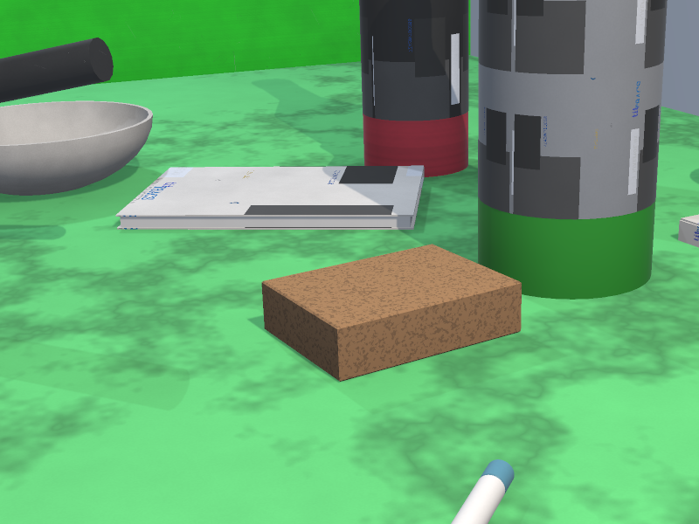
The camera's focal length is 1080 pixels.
the box seen at <390, 309> further than 65 centimetres from cam Answer: no
Compute the depth of the book seen at <278, 198> in camera coordinates. Answer: 68.0 centimetres
Hey, which is nearer the camera, the spot at <237, 116> or the spot at <215, 210>? Answer: the spot at <215, 210>
If I'm looking through this camera, how far away is the spot at <418, 63>? Answer: 73.0 centimetres
If I'm looking through this camera, how far away is the spot at <671, 110>? Answer: 95.3 centimetres
Please tell me the depth of the spot at <504, 181> as seen from the camera. Answer: 51.8 centimetres
Judging from the image, how far is the book seen at <278, 198> from the box seen at <390, 309>? Answer: 24.7 centimetres
